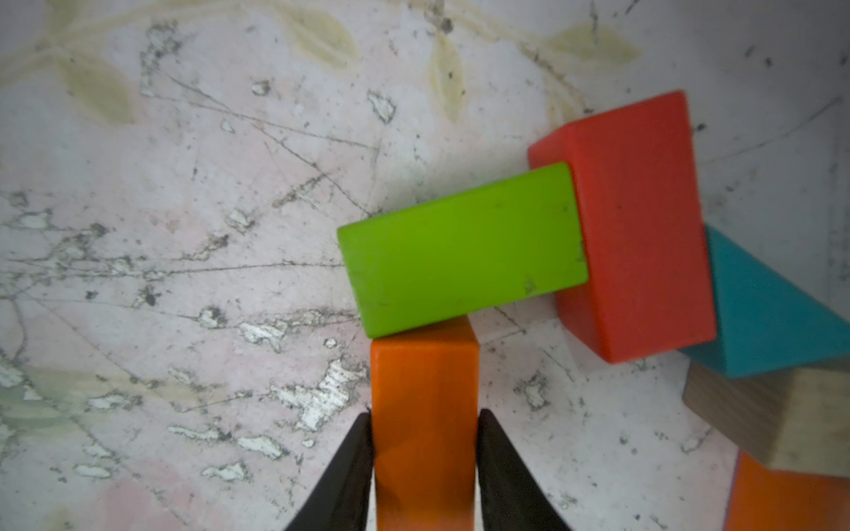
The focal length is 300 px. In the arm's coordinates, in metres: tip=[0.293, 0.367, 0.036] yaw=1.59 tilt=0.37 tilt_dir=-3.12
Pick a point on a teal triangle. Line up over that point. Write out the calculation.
Teal triangle: pixel (773, 316)
Where the gripper would land: (422, 431)
Gap right in the picture ≈ 0.089 m
Gap up in the picture ≈ 0.040 m
Picture right, in the arm's axes = (cos(yaw), sin(yaw)) = (cos(1.59), sin(1.59)) = (-0.019, 1.000)
Picture up, in the arm's axes = (-sin(yaw), cos(yaw)) = (-1.000, -0.019)
Move = gap right × picture right + gap up × picture up = 0.089 × (-0.019, 1.000) + 0.040 × (-1.000, -0.019) = (-0.042, 0.088) m
New position = tip + move = (0.293, 0.367) + (-0.042, 0.088) = (0.251, 0.455) m
Length of the move = √((-0.042)² + 0.088²) = 0.098 m
Lined up to begin with (within 0.02 m)? 0.098 ≥ 0.02, so no
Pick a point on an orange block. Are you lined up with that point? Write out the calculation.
Orange block: pixel (424, 376)
Where the gripper would land: (422, 431)
Gap right in the picture ≈ -0.001 m
Gap up in the picture ≈ 0.023 m
Picture right, in the arm's axes = (cos(yaw), sin(yaw)) = (cos(1.59), sin(1.59)) = (-0.019, 1.000)
Picture up, in the arm's axes = (-sin(yaw), cos(yaw)) = (-1.000, -0.019)
Move = gap right × picture right + gap up × picture up = -0.001 × (-0.019, 1.000) + 0.023 × (-1.000, -0.019) = (-0.023, -0.001) m
New position = tip + move = (0.293, 0.367) + (-0.023, -0.001) = (0.270, 0.366) m
Length of the move = √((-0.023)² + (-0.001)²) = 0.023 m
Lined up (within 0.02 m)? 0.023 ≥ 0.02, so no
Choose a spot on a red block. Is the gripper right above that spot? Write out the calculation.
Red block: pixel (639, 221)
Where the gripper would land: (422, 431)
Gap right in the picture ≈ 0.052 m
Gap up in the picture ≈ 0.062 m
Picture right, in the arm's axes = (cos(yaw), sin(yaw)) = (cos(1.59), sin(1.59)) = (-0.019, 1.000)
Picture up, in the arm's axes = (-sin(yaw), cos(yaw)) = (-1.000, -0.019)
Move = gap right × picture right + gap up × picture up = 0.052 × (-0.019, 1.000) + 0.062 × (-1.000, -0.019) = (-0.063, 0.051) m
New position = tip + move = (0.293, 0.367) + (-0.063, 0.051) = (0.230, 0.418) m
Length of the move = √((-0.063)² + 0.051²) = 0.081 m
Lined up (within 0.02 m)? 0.081 ≥ 0.02, so no
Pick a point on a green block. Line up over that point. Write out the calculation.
Green block: pixel (459, 248)
Where the gripper would land: (422, 431)
Gap right in the picture ≈ 0.008 m
Gap up in the picture ≈ 0.056 m
Picture right, in the arm's axes = (cos(yaw), sin(yaw)) = (cos(1.59), sin(1.59)) = (-0.019, 1.000)
Picture up, in the arm's axes = (-sin(yaw), cos(yaw)) = (-1.000, -0.019)
Move = gap right × picture right + gap up × picture up = 0.008 × (-0.019, 1.000) + 0.056 × (-1.000, -0.019) = (-0.056, 0.007) m
New position = tip + move = (0.293, 0.367) + (-0.056, 0.007) = (0.237, 0.374) m
Length of the move = √((-0.056)² + 0.007²) = 0.056 m
Lined up to begin with (within 0.02 m)? 0.056 ≥ 0.02, so no
